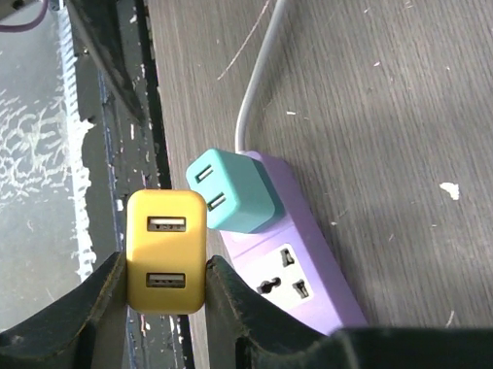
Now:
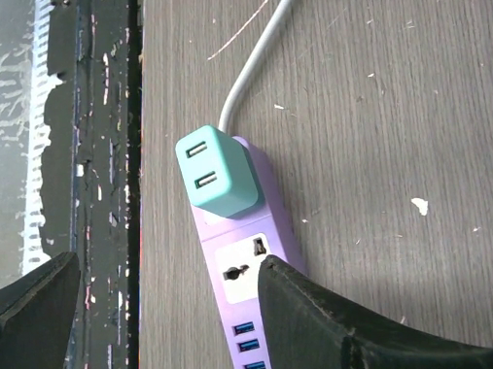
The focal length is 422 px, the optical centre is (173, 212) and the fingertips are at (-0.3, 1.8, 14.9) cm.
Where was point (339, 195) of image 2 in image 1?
[364, 192]
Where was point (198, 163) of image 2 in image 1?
[208, 186]
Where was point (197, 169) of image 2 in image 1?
[208, 192]
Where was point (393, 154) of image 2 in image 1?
[413, 141]
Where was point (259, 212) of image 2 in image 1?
[280, 222]
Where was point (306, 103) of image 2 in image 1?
[317, 104]
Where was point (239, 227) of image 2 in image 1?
[265, 240]
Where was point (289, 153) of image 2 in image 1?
[308, 157]
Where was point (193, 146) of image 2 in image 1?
[201, 170]
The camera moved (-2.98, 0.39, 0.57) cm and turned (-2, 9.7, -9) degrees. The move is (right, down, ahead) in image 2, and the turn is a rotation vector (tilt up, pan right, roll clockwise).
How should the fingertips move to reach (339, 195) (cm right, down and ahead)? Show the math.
Match in image 1: (364, 192)
Lens distortion: small
With the camera's turn undone = (364, 192) rotated by (2, -9.7, 9) degrees = (286, 202)
Parallax in x = 286 - 339 = -53 px
Pixels from centre = 286 - 173 = 113 px
Depth = (focal length · move right - pixels from centre · move ahead) / parallax = (422 · (-2.98) - 113 · 0.57) / (-53) = (-1257.56 - 64.41) / (-53) = -1321.97 / (-53) = 24.9 cm
Right of the camera = (x - centre x) · depth / focal length = (339 - 173) · 24.9 / 422 = 9.8 cm
Down from the camera = (y - centre y) · depth / focal length = (195 - 212) · 24.9 / 422 = -1.0 cm
From the fingertips = (right, down, depth) - fingertips = (9.8, -1.0, 24.9) - (-0.3, 1.8, 14.9) = (10.1, -2.8, 10.0) cm
Is that point where the fingertips would close? no
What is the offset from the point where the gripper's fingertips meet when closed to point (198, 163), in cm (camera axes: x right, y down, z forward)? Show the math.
Match in image 1: (208, 186)
Lens distortion: small
With the camera's turn undone = (208, 186) rotated by (2, -9.7, 9) degrees = (141, 171)
Parallax in x = 141 - 198 = -57 px
Pixels from centre = 141 - 173 = -32 px
Depth = (focal length · move right - pixels from centre · move ahead) / parallax = (422 · (-2.98) - (-32) · 0.57) / (-57) = (-1257.56 - (-18.24)) / (-57) = -1239.32 / (-57) = 21.7 cm
Right of the camera = (x - centre x) · depth / focal length = (198 - 173) · 21.7 / 422 = 1.3 cm
Down from the camera = (y - centre y) · depth / focal length = (163 - 212) · 21.7 / 422 = -2.5 cm
From the fingertips = (right, down, depth) - fingertips = (1.3, -2.5, 21.7) - (-0.3, 1.8, 14.9) = (1.6, -4.3, 6.8) cm
Is that point where the fingertips would close? no
